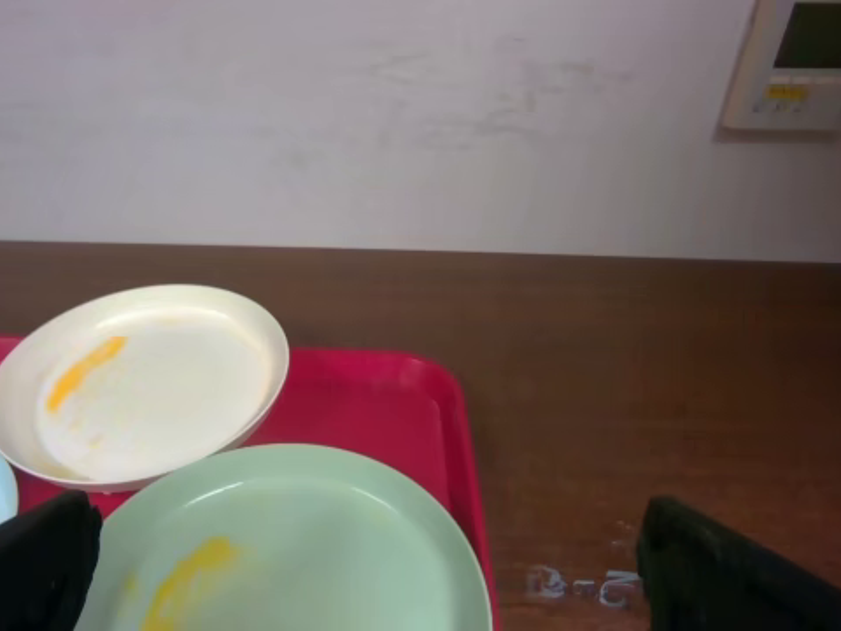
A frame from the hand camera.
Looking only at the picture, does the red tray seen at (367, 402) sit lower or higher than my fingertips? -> Higher
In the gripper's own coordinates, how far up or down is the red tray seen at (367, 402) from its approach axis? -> 14.8 centimetres down
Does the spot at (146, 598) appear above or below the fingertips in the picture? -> Below
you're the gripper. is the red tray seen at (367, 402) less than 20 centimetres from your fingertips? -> Nope
